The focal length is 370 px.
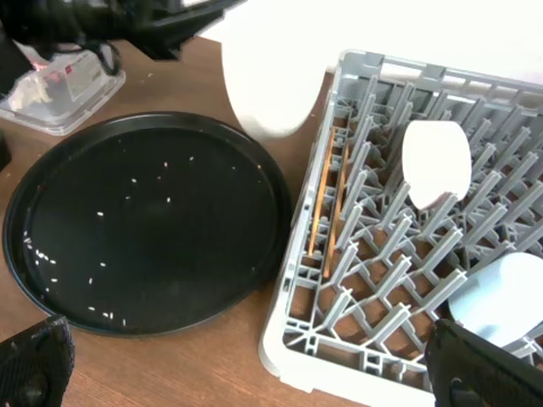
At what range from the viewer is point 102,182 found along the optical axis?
19.82 inches

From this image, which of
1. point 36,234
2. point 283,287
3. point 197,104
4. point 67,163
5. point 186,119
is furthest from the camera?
point 197,104

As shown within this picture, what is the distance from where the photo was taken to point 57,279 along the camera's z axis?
1.335 feet

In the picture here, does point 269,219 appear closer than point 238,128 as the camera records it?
Yes

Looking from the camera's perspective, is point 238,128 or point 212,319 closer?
point 212,319

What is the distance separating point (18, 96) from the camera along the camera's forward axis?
0.521 meters

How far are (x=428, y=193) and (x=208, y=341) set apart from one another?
1.016 feet

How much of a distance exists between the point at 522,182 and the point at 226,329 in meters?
0.476

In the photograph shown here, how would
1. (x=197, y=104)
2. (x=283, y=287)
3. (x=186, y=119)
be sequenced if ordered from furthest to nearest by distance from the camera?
(x=197, y=104), (x=186, y=119), (x=283, y=287)

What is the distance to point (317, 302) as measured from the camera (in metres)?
0.414

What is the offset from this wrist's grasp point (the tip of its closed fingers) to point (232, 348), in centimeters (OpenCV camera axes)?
(-3.5, 12.0, 29.4)

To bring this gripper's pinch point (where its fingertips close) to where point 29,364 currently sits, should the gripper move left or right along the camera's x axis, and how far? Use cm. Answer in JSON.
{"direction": "left", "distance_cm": 4.4}

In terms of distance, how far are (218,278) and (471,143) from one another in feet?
1.543

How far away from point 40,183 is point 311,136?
16.51 inches

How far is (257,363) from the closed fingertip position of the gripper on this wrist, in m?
0.317

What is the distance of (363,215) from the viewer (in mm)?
497

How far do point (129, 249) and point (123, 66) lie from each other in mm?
426

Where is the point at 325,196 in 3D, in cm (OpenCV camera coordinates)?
(7.3, -1.0, 51.6)

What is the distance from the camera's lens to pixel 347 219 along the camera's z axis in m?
0.436

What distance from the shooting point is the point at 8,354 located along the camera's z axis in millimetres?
67

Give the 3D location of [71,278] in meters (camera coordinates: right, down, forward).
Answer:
(-0.232, 0.088, 0.410)

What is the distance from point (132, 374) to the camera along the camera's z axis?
1.178ft

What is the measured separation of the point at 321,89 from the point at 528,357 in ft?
1.694

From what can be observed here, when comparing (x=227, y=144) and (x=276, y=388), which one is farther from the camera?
(x=227, y=144)

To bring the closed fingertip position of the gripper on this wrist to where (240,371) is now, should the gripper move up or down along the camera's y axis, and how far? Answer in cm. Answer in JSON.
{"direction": "down", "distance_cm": 13.8}

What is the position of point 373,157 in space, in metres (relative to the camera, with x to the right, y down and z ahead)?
(0.155, -0.070, 0.573)

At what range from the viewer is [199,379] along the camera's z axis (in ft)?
1.198
